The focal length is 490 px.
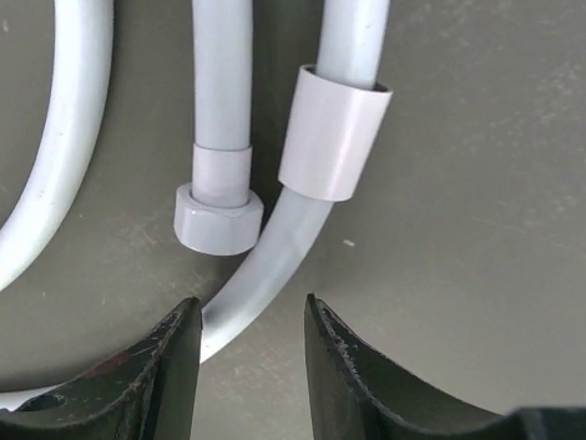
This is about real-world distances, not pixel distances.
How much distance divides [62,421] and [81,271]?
0.368 feet

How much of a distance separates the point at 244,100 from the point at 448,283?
8.2cm

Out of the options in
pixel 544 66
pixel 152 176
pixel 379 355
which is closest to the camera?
pixel 379 355

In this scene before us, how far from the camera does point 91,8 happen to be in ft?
0.387

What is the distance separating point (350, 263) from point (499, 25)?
74mm

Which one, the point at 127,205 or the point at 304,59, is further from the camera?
the point at 127,205

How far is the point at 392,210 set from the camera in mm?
144

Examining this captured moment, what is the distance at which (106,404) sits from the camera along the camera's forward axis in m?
0.071

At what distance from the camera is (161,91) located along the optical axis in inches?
5.34

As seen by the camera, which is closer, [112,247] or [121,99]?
[121,99]

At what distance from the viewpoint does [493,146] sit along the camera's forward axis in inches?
5.26

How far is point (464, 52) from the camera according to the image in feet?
0.410

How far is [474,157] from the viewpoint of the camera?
0.135 metres

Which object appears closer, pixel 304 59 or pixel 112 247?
pixel 304 59

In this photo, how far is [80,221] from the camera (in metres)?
0.155

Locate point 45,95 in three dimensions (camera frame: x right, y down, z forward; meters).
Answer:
(-0.072, -0.036, 0.139)

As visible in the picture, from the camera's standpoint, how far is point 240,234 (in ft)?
0.436

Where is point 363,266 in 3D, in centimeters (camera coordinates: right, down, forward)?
(2.2, 1.4, 15.2)

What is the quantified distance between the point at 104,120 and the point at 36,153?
0.087ft

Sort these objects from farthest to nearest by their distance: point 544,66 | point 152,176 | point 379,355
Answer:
point 152,176 → point 544,66 → point 379,355

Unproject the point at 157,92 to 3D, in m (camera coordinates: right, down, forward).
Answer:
(-0.038, -0.035, 0.136)

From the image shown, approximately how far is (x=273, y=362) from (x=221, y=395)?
0.089 feet
